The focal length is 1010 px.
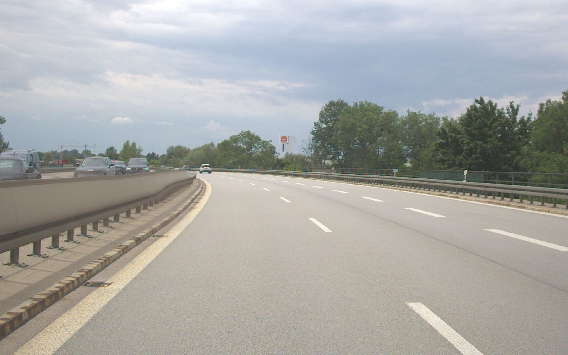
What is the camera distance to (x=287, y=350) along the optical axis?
808 cm

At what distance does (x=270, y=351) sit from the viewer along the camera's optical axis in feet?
26.4

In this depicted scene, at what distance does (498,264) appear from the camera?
1506 cm

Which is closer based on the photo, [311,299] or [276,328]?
[276,328]

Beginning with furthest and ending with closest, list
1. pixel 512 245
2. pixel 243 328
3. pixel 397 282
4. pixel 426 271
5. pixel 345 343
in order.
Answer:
pixel 512 245 → pixel 426 271 → pixel 397 282 → pixel 243 328 → pixel 345 343

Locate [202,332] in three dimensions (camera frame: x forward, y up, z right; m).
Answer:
(8.83, -1.38, -0.69)

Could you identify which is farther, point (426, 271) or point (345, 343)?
point (426, 271)

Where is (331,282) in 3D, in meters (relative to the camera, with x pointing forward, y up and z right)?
(12.63, -1.34, 0.62)

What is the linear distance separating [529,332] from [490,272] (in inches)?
195

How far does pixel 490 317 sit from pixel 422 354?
2.18m

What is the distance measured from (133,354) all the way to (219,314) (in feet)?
7.08

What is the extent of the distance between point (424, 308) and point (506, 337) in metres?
1.82

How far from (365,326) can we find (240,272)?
4.77 meters

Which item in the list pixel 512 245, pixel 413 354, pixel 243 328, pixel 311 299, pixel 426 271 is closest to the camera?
pixel 413 354

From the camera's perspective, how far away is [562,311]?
10.2 meters

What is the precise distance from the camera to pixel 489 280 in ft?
42.6

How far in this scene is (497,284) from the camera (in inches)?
494

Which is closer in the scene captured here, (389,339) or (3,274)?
(389,339)

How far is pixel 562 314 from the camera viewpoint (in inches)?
395

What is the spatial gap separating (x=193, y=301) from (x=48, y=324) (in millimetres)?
1968

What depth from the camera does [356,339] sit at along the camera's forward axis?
28.2 ft

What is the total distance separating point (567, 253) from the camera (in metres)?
16.7

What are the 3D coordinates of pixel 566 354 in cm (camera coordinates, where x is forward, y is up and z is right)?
(803, -142, 225)
